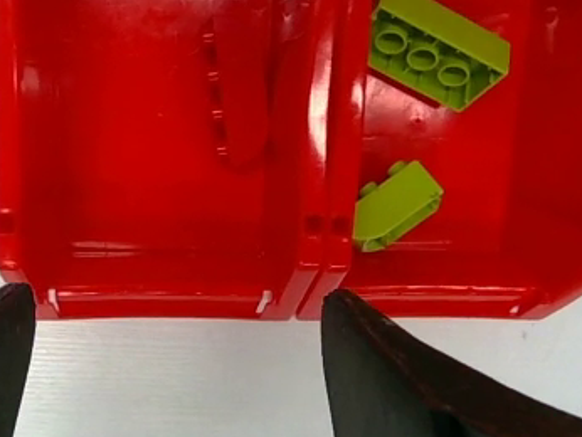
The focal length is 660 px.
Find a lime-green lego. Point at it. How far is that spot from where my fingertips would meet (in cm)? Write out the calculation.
Where the fingertips would meet: at (172, 300), depth ≈ 14.9 cm
Lime-green lego: at (429, 47), depth ≈ 28.2 cm
Ahead = object depth - fingertip depth = 28.2 - 14.9 = 13.3 cm
Right of the fingertips ≈ 10.6 cm
Down from the fingertips ≈ -9.4 cm
Distance = sqrt(ahead^2 + right^2 + down^2) = sqrt(13.3^2 + 10.6^2 + (-9.4)^2) = 19.4 cm
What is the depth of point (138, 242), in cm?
31.5
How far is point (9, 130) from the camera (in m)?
0.227
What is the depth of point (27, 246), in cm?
24.7
